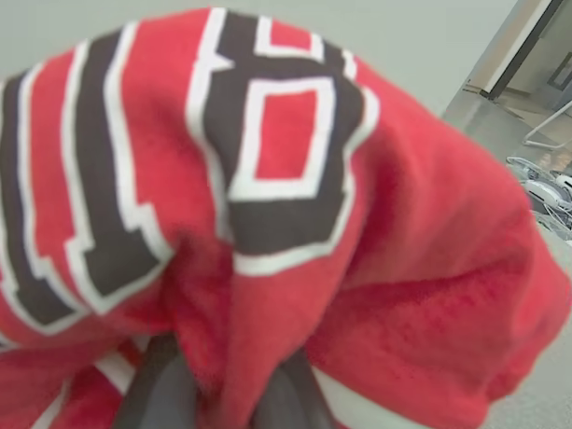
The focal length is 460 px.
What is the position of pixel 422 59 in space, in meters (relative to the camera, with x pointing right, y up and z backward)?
(0.249, 0.288, -0.909)

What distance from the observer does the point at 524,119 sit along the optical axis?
12.147 feet

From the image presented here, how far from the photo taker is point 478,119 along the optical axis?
326.2 cm

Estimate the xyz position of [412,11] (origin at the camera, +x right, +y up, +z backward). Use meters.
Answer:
(0.209, 0.339, -0.814)

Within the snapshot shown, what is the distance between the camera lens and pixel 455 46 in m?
0.936

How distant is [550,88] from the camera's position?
4.104 m

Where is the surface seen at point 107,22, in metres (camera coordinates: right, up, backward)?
(-0.219, 0.239, -0.543)

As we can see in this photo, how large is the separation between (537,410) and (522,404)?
1.8 centimetres

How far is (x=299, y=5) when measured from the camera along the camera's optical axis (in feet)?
2.234

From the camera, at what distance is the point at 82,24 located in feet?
1.732

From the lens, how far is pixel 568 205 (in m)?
2.163

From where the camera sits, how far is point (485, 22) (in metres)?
0.936

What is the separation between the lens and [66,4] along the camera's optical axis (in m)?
0.504
